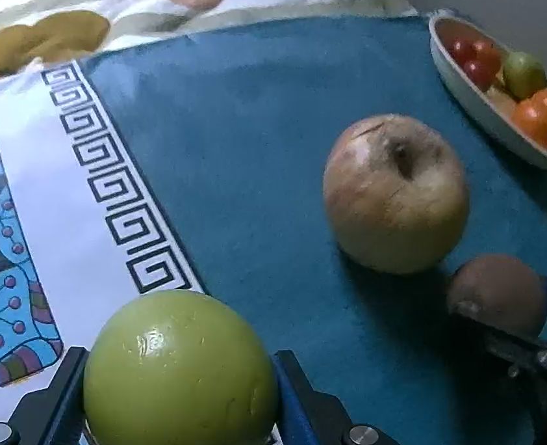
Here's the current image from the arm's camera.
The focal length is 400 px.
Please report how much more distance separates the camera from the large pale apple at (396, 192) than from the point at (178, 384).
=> Around 7.6 centimeters
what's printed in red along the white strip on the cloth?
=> It's a black Greek key pattern, not red.
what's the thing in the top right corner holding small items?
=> a white bowl
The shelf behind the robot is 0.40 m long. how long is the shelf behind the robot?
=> 0.40 m
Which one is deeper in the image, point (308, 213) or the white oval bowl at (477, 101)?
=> The white oval bowl at (477, 101)
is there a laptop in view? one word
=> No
